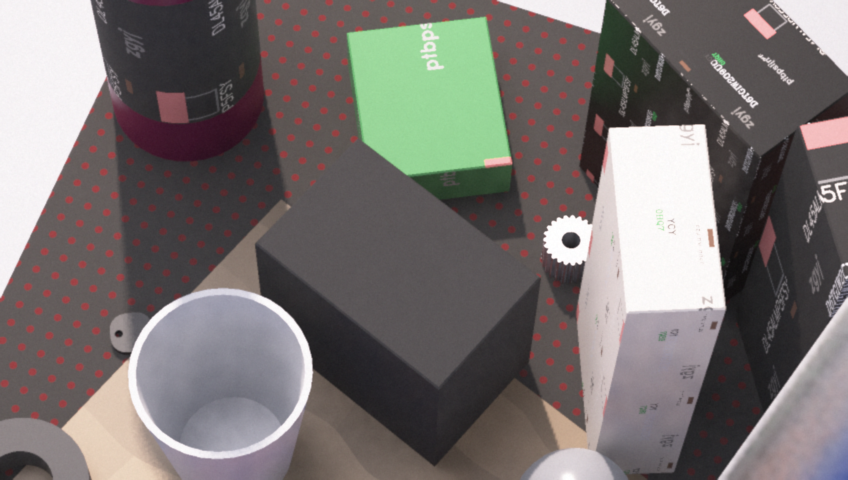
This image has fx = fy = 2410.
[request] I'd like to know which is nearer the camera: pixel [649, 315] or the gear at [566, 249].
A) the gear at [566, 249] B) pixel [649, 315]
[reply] B
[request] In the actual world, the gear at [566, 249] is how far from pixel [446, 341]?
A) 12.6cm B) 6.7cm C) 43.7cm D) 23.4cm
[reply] A
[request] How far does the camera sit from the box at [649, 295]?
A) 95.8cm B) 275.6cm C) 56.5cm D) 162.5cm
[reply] A
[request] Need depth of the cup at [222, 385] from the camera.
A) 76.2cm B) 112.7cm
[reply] B
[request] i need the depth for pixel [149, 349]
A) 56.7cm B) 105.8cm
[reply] B
